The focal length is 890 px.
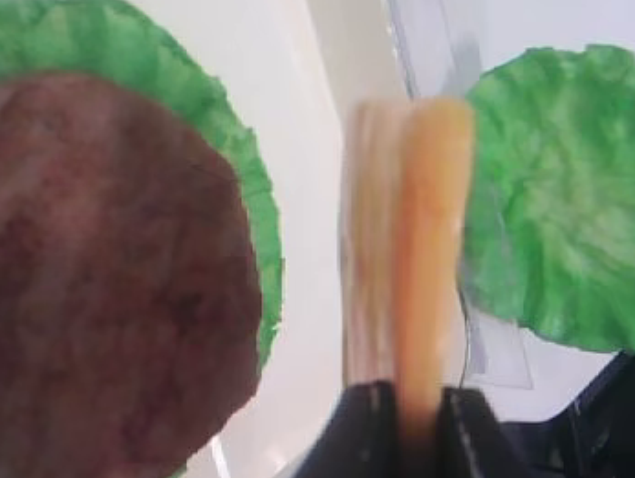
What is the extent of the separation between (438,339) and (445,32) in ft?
0.805

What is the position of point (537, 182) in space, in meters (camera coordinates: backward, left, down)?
(-0.322, -0.080, -0.021)

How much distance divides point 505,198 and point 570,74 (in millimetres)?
55

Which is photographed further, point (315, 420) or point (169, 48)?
point (315, 420)

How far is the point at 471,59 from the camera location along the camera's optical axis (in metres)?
0.342

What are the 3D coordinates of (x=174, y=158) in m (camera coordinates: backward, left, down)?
(-0.190, 0.029, -0.017)

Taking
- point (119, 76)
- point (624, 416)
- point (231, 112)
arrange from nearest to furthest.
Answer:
point (119, 76), point (231, 112), point (624, 416)

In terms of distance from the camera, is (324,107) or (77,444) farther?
(324,107)

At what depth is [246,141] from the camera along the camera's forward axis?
0.768 feet

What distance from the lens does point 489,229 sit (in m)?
0.324

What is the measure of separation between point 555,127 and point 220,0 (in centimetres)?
12.5

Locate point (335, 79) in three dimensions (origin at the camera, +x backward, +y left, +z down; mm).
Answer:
(-285, -6, -51)

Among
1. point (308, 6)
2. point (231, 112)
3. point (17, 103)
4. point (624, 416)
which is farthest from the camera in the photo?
point (624, 416)

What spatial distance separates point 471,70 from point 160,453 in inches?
8.15

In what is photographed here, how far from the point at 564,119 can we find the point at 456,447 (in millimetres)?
229

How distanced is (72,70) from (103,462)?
7.7cm

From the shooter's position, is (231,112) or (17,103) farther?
(231,112)

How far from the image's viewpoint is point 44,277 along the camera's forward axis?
17.5 cm

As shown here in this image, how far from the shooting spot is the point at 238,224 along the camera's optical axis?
20.5 cm

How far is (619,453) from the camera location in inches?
18.03

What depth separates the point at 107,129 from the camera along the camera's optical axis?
0.180m

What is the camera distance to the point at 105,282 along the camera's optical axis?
0.182 meters

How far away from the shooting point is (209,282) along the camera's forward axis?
19.9 centimetres
